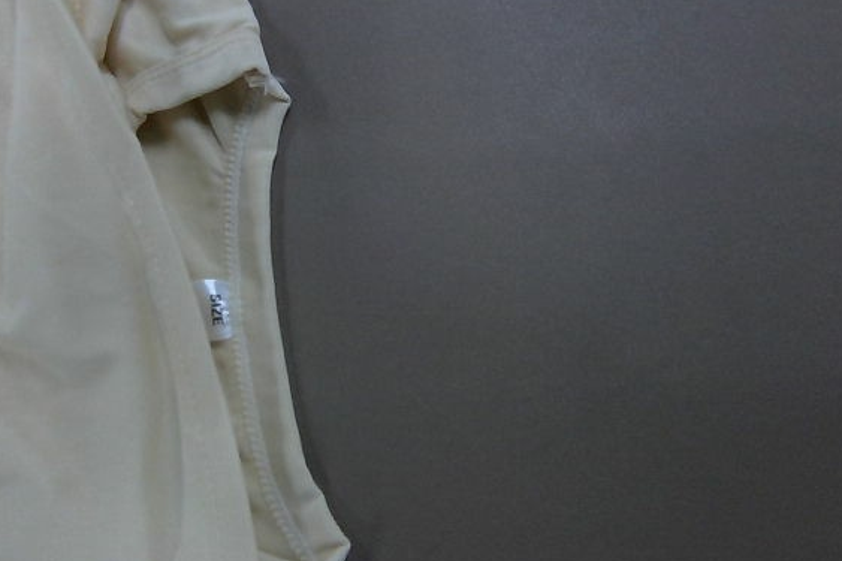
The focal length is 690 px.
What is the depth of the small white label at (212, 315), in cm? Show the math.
Physical size ≈ 2.0 cm
Edge pixels: (210, 281), (215, 340)
Apparent size = √((215 - 210)² + (340 - 281)²) = 59 px
Distance from the camera = focal length · physical size / apparent size = 690 · 2.0 / 59 = 23.4 cm
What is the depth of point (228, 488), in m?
0.22
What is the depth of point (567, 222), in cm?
22.9
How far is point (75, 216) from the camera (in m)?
0.23
